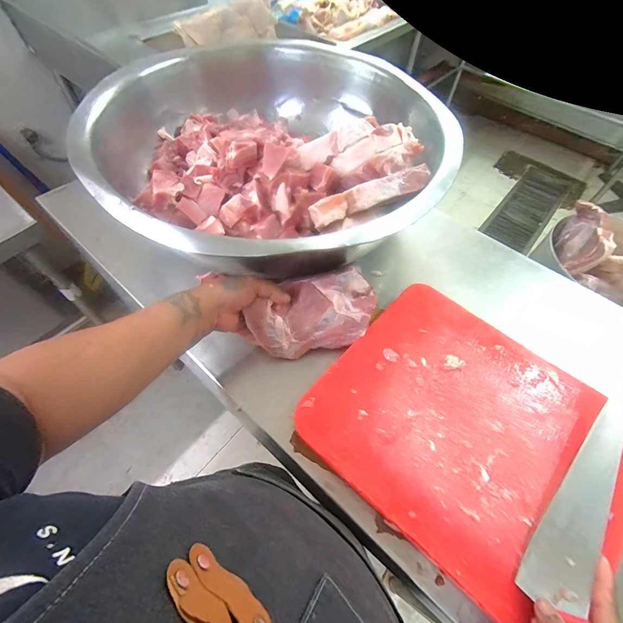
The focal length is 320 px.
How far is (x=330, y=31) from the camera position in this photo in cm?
133.5

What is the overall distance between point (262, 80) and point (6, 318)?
0.869 m

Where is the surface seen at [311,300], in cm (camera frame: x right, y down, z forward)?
(0.0, -1.6, 48.6)

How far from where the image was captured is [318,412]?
449mm

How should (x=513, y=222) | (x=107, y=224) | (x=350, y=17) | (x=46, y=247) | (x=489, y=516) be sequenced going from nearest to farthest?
(x=489, y=516) → (x=107, y=224) → (x=46, y=247) → (x=350, y=17) → (x=513, y=222)

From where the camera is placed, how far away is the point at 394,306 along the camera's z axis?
55.1 centimetres

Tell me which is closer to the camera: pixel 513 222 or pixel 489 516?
pixel 489 516

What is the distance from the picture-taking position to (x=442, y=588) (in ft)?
1.236

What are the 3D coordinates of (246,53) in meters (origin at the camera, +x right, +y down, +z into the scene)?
(-0.149, -0.591, 0.744)

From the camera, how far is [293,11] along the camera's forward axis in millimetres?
1319

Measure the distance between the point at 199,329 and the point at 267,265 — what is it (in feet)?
0.548

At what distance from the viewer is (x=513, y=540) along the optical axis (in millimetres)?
380

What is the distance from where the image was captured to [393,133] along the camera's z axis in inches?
20.52

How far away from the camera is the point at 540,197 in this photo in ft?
7.456

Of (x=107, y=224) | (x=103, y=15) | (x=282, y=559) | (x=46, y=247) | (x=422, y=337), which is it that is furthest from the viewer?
(x=103, y=15)

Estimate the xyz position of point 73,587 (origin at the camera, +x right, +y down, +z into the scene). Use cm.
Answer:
(-10.7, 12.4, 14.6)

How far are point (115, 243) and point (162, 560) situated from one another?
63.4cm

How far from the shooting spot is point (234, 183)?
0.557 metres

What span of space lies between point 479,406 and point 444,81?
246.9 centimetres

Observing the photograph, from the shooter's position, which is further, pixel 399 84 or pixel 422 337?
pixel 399 84

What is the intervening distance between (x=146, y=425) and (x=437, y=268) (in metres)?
1.315

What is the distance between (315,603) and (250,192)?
51.3cm

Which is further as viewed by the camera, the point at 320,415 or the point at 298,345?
the point at 298,345
